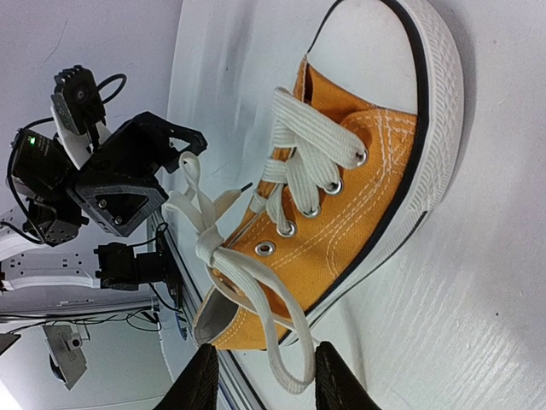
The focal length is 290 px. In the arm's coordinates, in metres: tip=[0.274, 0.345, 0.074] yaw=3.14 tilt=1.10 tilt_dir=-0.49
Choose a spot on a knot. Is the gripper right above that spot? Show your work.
Knot: pixel (209, 239)
Spot straight below the gripper: (403, 303)
Offset right in the image ≈ -0.057 m
Offset up in the image ≈ 0.034 m
Image right, in the arm's axes = (cos(yaw), sin(yaw)) = (cos(3.14), sin(3.14)) = (-1.000, 0.002)
Image up, in the arm's axes = (-sin(yaw), cos(yaw)) = (-0.002, -1.000)
Move = offset right × image right + offset up × image up = -0.057 × (-1.000, 0.002) + 0.034 × (-0.002, -1.000) = (0.057, -0.034) m
Target = tip + move = (0.274, 0.345) + (0.057, -0.034) = (0.331, 0.311) m
Length of the move = √(0.057² + (-0.034)²) = 0.066 m
Lined up (within 0.02 m)? 0.066 ≥ 0.02, so no
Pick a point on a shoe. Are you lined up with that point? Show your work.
Shoe: pixel (367, 132)
Spot straight below the gripper: (403, 303)
Offset right in the image ≈ 0.007 m (measured in the arm's xy plane; from this camera angle, the point appears left of the landing spot)
Offset up in the image ≈ 0.078 m
Image right, in the arm's axes = (cos(yaw), sin(yaw)) = (cos(3.14), sin(3.14)) = (-1.000, 0.002)
Image up, in the arm's axes = (-sin(yaw), cos(yaw)) = (-0.002, -1.000)
Move = offset right × image right + offset up × image up = 0.007 × (-1.000, 0.002) + 0.078 × (-0.002, -1.000) = (-0.007, -0.078) m
Target = tip + move = (0.274, 0.345) + (-0.007, -0.078) = (0.267, 0.267) m
Length of the move = √((-0.007)² + (-0.078)²) = 0.078 m
Lined up (within 0.02 m)? 0.078 ≥ 0.02, so no
